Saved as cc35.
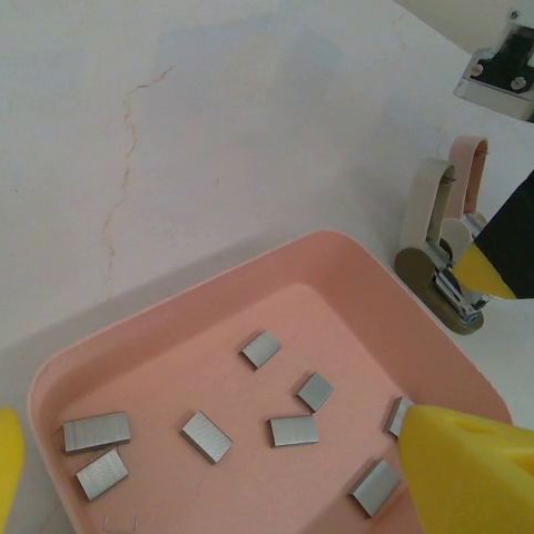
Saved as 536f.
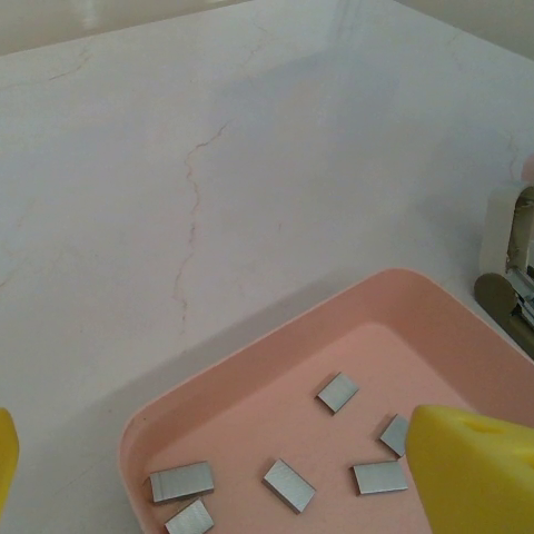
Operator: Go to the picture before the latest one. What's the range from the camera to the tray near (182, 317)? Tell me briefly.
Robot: Close to 8.0 inches.
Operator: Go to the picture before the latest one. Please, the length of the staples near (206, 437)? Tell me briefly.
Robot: 0.8 inches.
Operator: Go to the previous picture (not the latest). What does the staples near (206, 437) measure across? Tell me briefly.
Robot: The staples near (206, 437): about 0.5 inches.
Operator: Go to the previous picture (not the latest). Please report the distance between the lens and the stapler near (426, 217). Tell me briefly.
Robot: Roughly 10.2 inches from the viewpoint.
